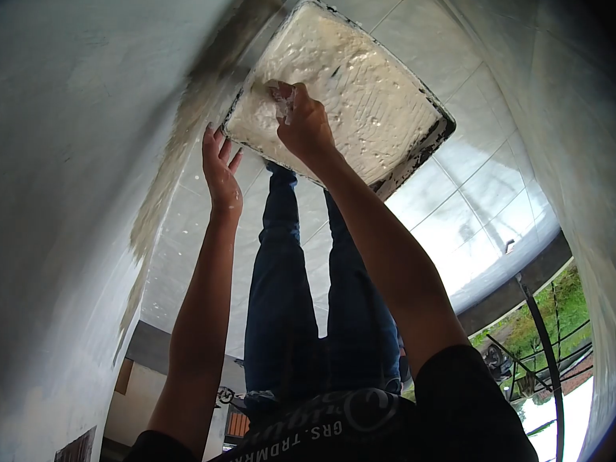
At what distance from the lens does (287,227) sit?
0.70 m

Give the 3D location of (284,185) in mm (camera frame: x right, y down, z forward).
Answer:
(-80, -160, 836)

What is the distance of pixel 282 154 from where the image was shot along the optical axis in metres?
0.43

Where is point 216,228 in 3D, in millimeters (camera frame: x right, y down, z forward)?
(-124, -4, 316)

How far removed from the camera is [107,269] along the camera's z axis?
46.4cm

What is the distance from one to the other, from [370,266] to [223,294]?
0.20 metres

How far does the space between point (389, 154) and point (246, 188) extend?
2.390ft

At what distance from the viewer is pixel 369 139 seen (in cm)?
43.6

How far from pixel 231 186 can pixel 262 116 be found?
6.59 inches

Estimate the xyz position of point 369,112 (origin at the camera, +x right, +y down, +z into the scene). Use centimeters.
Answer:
(11.8, -21.6, 40.1)

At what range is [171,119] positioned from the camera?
0.43 m

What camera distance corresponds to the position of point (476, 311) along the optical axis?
166.5 cm

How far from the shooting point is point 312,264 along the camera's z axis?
139.1 centimetres

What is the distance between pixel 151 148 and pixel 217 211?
0.891 feet

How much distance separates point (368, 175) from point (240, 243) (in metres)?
1.00

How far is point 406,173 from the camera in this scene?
462 millimetres

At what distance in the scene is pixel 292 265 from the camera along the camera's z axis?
1.970ft
